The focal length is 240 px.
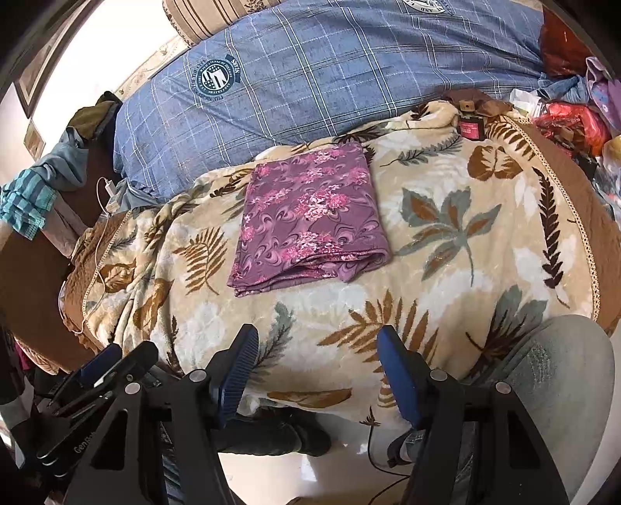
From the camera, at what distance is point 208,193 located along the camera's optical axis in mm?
563

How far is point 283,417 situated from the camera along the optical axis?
46.2cm

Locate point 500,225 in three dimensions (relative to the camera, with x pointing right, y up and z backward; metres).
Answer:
(0.245, 0.051, -0.241)

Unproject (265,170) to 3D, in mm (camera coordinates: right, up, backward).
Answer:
(-103, 193, -456)

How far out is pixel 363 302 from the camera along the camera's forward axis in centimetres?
27.7

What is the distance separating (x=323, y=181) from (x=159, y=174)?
0.60 m

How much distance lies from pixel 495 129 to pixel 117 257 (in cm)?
97.2

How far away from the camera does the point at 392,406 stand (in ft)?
0.82

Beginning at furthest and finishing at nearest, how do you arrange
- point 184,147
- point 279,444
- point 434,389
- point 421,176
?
point 184,147, point 279,444, point 421,176, point 434,389

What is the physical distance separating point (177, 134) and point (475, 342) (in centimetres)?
82.2

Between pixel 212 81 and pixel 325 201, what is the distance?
0.52 m

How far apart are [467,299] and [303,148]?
472 millimetres

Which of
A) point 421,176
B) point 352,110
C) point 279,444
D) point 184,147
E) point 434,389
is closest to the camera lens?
point 434,389

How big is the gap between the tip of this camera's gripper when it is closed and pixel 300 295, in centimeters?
18.0

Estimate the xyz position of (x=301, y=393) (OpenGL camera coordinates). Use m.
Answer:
(-0.019, -0.173, -0.288)

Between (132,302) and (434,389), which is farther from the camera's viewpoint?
(132,302)

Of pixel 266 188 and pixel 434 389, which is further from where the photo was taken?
pixel 266 188

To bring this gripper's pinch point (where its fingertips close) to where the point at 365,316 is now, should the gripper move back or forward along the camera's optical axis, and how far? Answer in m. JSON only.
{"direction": "forward", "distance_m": 0.140}

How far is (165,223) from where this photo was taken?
0.55m

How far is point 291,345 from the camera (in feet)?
0.93

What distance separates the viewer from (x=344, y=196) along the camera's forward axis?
301 mm

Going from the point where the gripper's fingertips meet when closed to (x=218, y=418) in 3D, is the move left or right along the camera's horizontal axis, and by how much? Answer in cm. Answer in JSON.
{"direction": "left", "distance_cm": 3.4}

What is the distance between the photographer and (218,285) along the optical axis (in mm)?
363

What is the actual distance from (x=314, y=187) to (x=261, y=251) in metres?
0.12

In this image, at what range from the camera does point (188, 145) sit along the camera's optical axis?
0.56 meters

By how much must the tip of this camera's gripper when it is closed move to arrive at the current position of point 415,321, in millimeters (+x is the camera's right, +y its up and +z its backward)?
(112, -27, -117)

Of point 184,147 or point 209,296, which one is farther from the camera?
point 184,147
